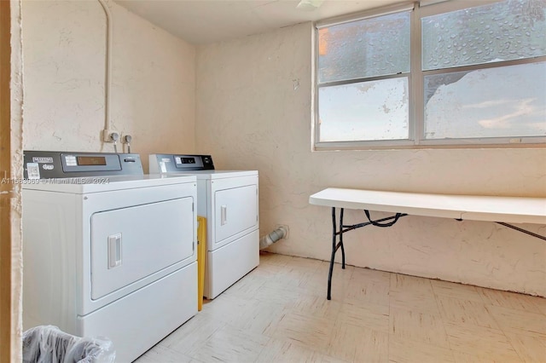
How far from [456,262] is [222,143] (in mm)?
2439

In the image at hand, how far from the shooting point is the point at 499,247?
1979mm

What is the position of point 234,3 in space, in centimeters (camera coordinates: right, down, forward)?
(-32, -148, 222)

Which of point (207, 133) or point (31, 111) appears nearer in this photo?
point (31, 111)

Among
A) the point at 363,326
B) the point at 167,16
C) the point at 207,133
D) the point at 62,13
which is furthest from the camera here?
the point at 207,133

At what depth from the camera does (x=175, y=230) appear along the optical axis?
4.99 ft

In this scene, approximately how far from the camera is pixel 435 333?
1478 millimetres

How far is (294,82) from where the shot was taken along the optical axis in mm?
2609

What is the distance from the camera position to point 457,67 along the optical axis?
2.14 metres

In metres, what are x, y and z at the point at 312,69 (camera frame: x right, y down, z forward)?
(0.38, -1.08, 2.56)

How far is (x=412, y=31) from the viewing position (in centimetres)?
226

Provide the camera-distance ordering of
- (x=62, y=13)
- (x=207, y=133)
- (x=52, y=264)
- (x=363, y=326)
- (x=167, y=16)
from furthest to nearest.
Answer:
(x=207, y=133) → (x=167, y=16) → (x=62, y=13) → (x=363, y=326) → (x=52, y=264)

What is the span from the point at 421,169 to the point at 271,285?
4.98 feet

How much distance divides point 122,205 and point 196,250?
2.05ft

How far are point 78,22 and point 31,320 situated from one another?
6.40 ft

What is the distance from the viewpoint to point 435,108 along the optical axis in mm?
2211

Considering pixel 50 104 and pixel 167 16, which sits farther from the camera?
pixel 167 16

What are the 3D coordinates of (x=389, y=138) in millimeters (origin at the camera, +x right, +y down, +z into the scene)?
(1037, -384, 2375)

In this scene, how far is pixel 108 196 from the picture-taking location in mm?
1149

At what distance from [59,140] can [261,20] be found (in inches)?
76.8

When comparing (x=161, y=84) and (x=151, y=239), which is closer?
(x=151, y=239)

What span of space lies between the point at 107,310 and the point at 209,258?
0.74 meters

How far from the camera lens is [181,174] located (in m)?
1.92
